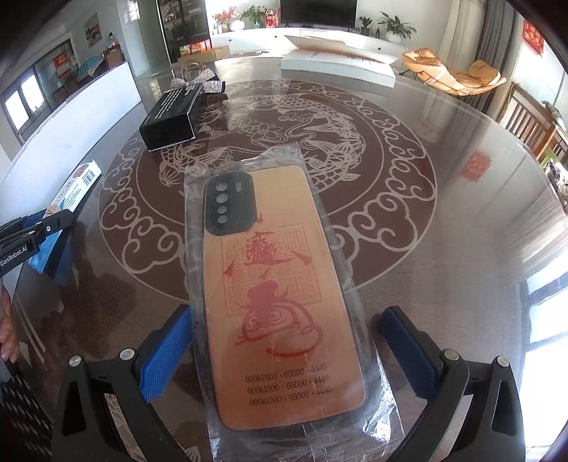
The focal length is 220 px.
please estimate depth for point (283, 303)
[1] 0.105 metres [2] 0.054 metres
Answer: 1
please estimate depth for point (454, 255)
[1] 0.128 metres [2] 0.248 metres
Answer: 1
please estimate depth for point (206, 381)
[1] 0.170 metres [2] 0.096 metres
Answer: 2
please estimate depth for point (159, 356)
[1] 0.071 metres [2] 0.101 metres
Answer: 1
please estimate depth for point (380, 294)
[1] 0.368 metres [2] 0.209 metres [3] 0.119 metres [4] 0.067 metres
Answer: 3
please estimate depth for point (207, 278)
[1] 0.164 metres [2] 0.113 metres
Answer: 2
